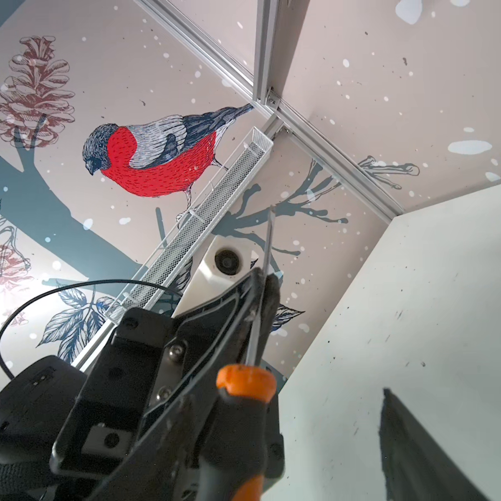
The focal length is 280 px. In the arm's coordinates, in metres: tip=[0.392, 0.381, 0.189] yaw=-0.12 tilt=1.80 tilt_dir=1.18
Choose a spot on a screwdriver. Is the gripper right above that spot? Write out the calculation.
Screwdriver: pixel (232, 460)
Going straight down, the gripper lands at: (284, 406)
Gap right in the picture ≈ -0.012 m
Gap up in the picture ≈ -0.018 m
Picture right, in the arm's axes = (cos(yaw), sin(yaw)) = (cos(-0.12), sin(-0.12)) = (0.993, -0.120)
Picture up, in the arm's axes = (-sin(yaw), cos(yaw)) = (0.120, 0.993)
Move = gap right · picture right + gap up · picture up = -0.012 · (0.993, -0.120) + (-0.018) · (0.120, 0.993) = (-0.014, -0.016) m
New position = tip + move = (0.392, 0.381) + (-0.014, -0.016) = (0.378, 0.365) m
Length of the move = √((-0.014)² + (-0.016)²) = 0.021 m
Lined up (within 0.02 m)? 0.021 ≥ 0.02, so no
